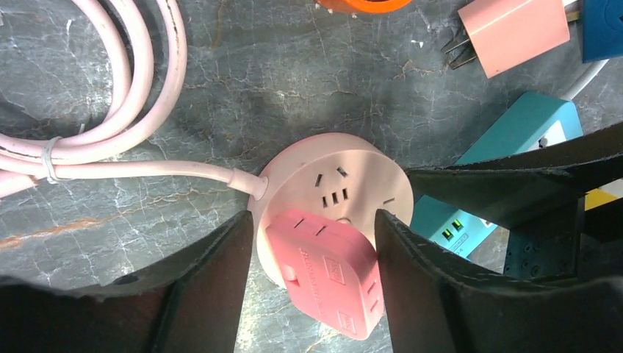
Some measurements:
1. Consider two claims. First: the pink plug is farther from the lens than the teal power strip. Second: the teal power strip is farther from the lens than the pink plug. Which one is wrong, the first claim or the second claim?
the first claim
2. If a robot asked for the item further left, in the camera's view, chose wrongly, which did it take, the salmon adapter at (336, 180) or the teal power strip?
the teal power strip
3. Suppose the pink plug and the teal power strip swapped spots. In the image, which side of the teal power strip would the pink plug then be on: left or right?
right
4. Suppose a radar at the camera lens pinged once. Would the echo off the pink plug arrive after the echo off the teal power strip?
no
